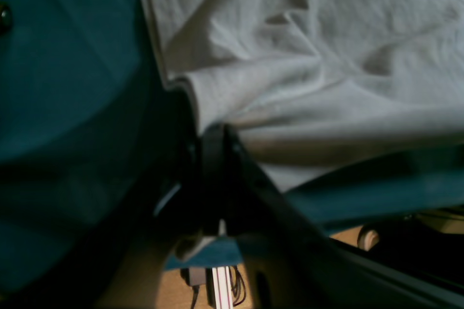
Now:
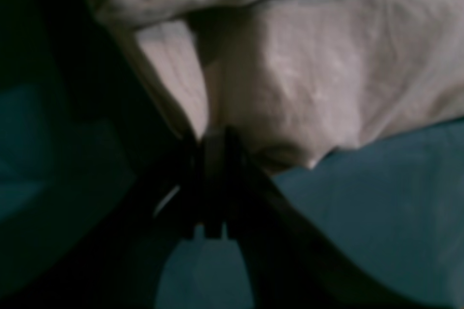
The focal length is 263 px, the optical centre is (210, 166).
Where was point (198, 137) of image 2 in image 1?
on the gripper
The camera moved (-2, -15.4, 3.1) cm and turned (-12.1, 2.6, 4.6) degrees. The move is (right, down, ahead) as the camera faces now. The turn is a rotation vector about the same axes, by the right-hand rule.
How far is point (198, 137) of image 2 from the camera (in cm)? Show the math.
Match in image 1: it moves with the camera, so can't triangulate
Depth: about 10.3 cm
